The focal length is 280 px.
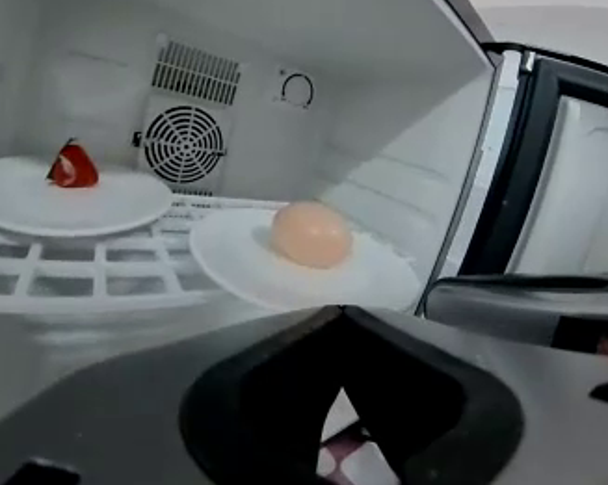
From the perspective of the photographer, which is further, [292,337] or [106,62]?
[106,62]

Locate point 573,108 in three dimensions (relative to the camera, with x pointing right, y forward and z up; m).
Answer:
(0.214, 0.145, 0.095)

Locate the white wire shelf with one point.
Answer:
[26, 270]

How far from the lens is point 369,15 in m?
0.15

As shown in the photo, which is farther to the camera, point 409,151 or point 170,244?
point 409,151

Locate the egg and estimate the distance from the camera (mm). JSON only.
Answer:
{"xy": [313, 235], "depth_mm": 171}

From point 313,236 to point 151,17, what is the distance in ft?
0.81

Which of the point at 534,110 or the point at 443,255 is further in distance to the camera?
the point at 443,255

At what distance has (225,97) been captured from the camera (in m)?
0.27

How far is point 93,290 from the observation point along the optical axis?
11.7 cm

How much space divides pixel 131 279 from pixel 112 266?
0.044ft

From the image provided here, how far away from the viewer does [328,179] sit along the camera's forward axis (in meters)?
0.35

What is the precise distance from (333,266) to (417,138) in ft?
0.53

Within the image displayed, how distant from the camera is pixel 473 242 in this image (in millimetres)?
220

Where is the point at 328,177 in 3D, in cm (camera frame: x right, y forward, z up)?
(3.0, 35.0, 8.3)

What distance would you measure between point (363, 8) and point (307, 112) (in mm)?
193

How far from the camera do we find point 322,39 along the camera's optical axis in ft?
0.68

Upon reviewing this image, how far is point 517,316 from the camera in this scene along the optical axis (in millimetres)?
87

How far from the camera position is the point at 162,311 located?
0.13 m
